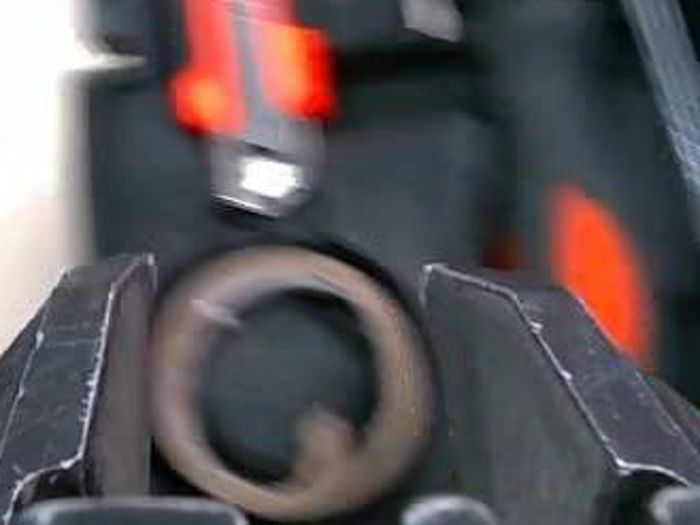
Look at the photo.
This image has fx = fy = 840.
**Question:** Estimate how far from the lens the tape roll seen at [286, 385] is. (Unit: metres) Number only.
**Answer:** 0.161

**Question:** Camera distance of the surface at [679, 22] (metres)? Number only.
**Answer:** 0.170

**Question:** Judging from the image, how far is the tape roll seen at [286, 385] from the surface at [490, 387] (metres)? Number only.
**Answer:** 0.075

